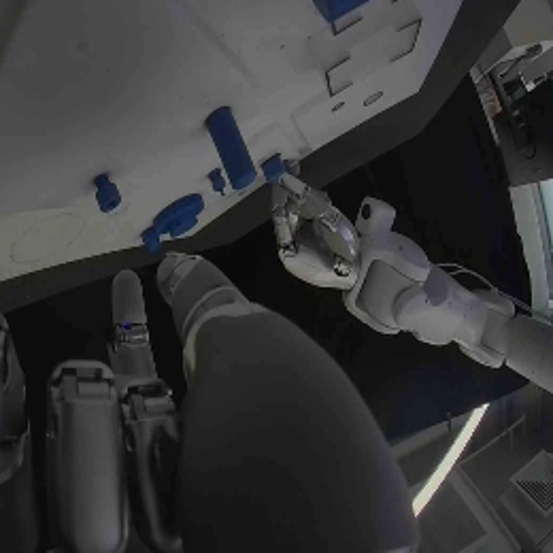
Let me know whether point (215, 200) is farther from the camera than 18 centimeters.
Yes

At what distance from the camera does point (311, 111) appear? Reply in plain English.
The camera is separated from point (311, 111) by 24.8 centimeters.

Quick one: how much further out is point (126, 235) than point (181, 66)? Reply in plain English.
The front-to-back separation from point (181, 66) back to point (126, 235) is 16.1 centimeters.

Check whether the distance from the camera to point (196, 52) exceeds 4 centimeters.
Yes

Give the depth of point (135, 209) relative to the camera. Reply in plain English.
The range from the camera to point (135, 209) is 22.8 centimeters.

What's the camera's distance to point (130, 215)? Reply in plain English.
Looking through the camera, point (130, 215) is about 23.3 centimeters away.

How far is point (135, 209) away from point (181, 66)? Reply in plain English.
As the crow flies, point (135, 209) to point (181, 66) is 15.1 centimeters.

